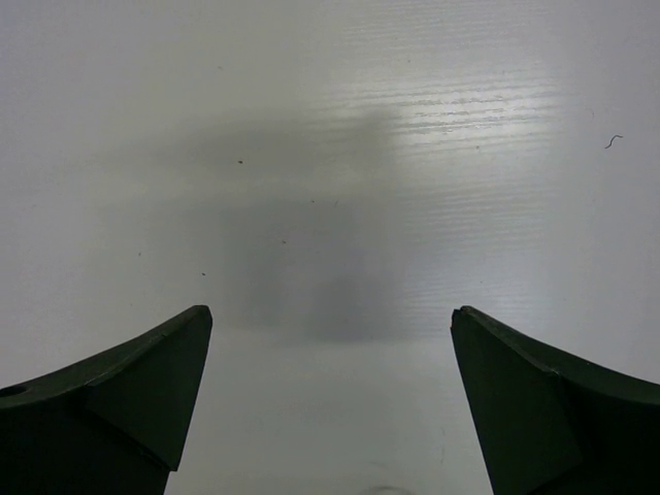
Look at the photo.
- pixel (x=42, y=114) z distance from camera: 24.6 centimetres
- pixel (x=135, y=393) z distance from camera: 9.2 centimetres
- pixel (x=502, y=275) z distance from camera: 25.0 centimetres
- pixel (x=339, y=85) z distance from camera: 22.7 centimetres
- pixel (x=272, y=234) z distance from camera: 25.5 centimetres
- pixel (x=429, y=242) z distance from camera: 24.8 centimetres
